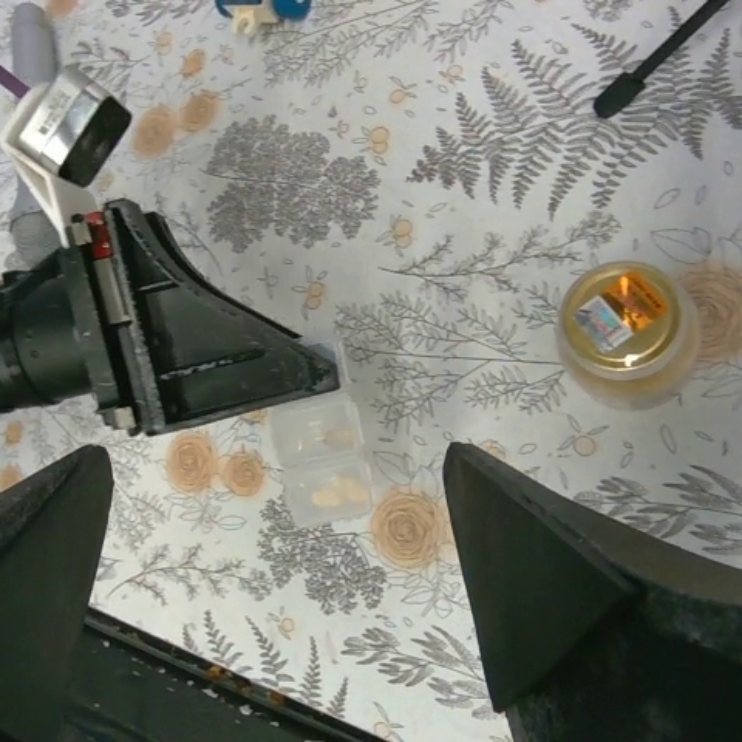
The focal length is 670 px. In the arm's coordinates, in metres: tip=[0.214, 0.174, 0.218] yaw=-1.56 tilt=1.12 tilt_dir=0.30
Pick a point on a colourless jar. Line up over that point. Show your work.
Colourless jar: pixel (626, 325)
Going straight down, the gripper lands at: (503, 474)
Offset right in the picture: about 0.066 m
Offset up in the picture: about 0.047 m
Picture right, in the arm's axes = (cos(yaw), sin(yaw)) = (cos(-1.56), sin(-1.56)) = (0.011, -1.000)
Picture up, in the arm's axes = (-sin(yaw), cos(yaw)) = (1.000, 0.011)
Move = offset right * picture right + offset up * picture up = 0.066 * (0.011, -1.000) + 0.047 * (1.000, 0.011) = (0.048, -0.065) m
New position = tip + move = (0.214, 0.174) + (0.048, -0.065) = (0.262, 0.109) m
Length of the move = sqrt(0.048^2 + (-0.065)^2) = 0.081 m
Lined up before the move (within 0.02 m)? 0.081 >= 0.02, so no
